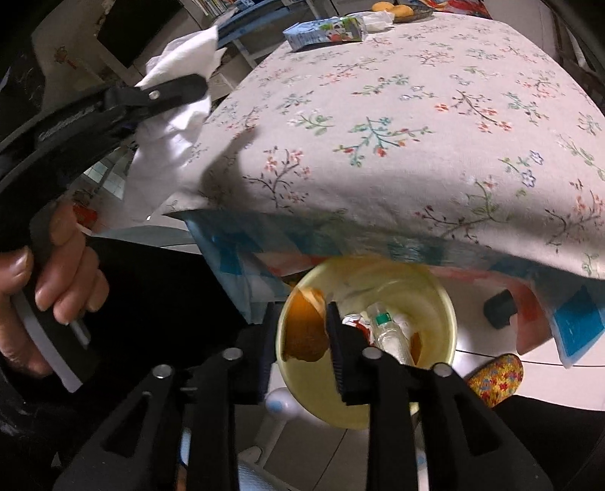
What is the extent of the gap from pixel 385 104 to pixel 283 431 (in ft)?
1.995

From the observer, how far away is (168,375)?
2.43 inches

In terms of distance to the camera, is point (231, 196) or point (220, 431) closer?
point (220, 431)

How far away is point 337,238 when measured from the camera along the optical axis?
0.217m

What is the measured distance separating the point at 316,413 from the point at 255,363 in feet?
0.651

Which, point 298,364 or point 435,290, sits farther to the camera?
point 298,364

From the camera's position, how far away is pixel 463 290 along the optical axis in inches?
15.75

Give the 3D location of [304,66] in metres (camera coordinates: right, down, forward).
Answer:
(0.003, -0.233, 0.220)

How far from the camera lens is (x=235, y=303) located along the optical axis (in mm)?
331

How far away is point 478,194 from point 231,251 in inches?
12.53

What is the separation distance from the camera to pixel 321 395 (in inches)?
10.36

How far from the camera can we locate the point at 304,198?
0.151m

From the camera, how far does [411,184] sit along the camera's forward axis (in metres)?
0.107

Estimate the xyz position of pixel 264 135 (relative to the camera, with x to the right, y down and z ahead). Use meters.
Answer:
(-0.030, -0.094, 0.166)

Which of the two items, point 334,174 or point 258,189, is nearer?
point 334,174

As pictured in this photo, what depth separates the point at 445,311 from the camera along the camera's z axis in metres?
0.210

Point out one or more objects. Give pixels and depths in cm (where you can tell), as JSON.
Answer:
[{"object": "small bottle", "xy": [385, 328], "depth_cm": 41.2}, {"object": "yellow bin", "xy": [444, 321], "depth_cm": 22.0}, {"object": "orange peel-like scrap", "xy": [304, 332]}]

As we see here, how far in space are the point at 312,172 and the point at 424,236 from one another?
3.17 inches
